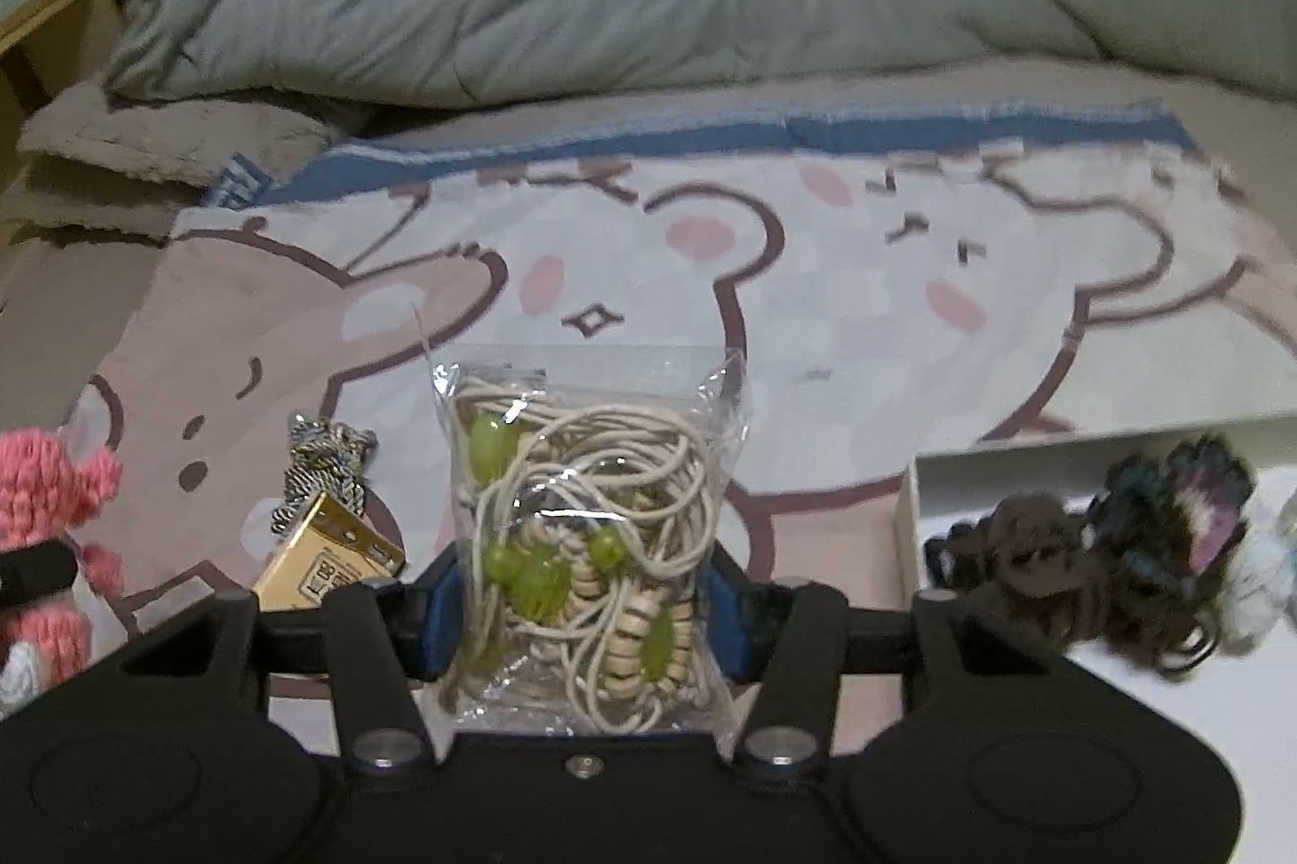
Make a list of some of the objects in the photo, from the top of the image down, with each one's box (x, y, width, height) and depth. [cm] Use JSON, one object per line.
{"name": "beige fluffy pillow", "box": [17, 79, 357, 109], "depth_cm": 57.1}
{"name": "gold box", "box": [253, 493, 153, 118], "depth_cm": 28.9}

